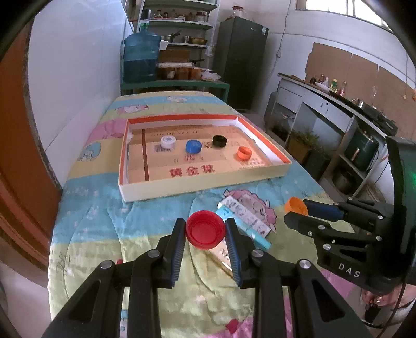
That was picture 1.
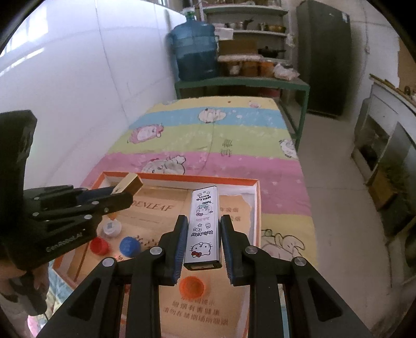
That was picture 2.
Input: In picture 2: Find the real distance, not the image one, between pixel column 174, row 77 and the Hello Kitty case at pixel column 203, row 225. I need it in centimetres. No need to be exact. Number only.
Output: 99
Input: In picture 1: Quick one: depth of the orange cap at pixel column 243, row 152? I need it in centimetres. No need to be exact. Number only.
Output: 32
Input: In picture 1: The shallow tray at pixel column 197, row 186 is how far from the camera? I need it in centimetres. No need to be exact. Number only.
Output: 23
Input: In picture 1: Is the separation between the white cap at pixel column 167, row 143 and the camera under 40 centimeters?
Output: Yes
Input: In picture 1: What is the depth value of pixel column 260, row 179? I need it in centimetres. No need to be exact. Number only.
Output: 27
